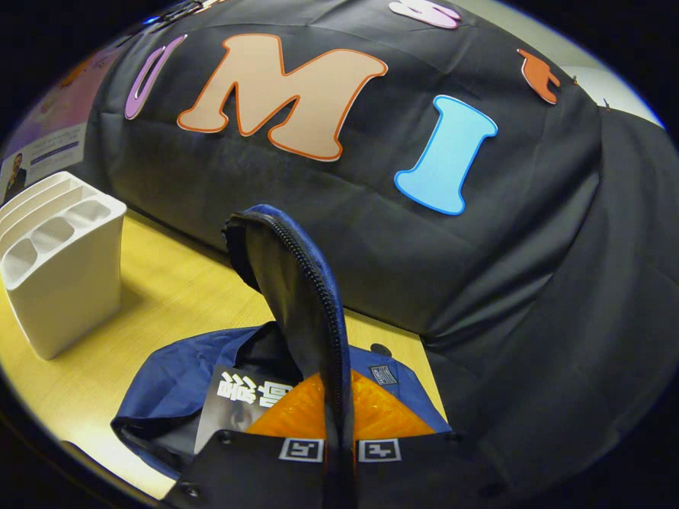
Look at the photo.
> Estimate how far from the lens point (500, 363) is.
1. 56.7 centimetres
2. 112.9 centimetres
1.
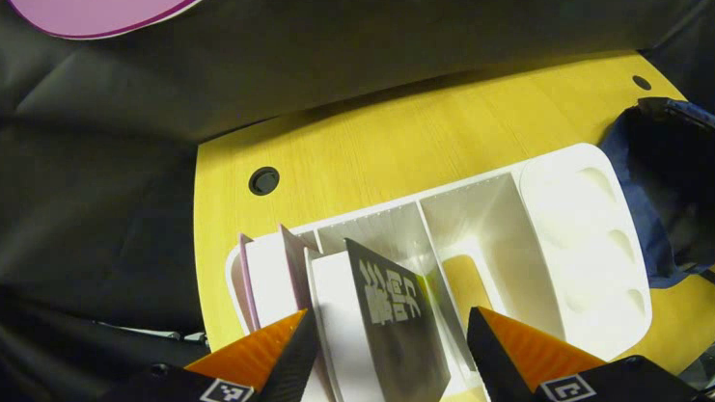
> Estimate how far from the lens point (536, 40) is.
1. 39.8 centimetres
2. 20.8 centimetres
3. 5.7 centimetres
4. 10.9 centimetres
1.
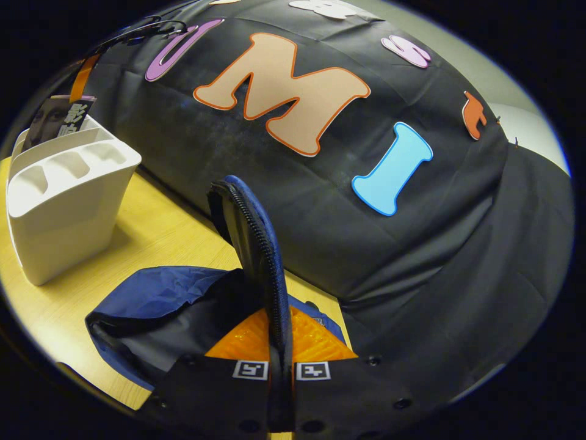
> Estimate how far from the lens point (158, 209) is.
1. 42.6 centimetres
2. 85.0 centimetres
1.
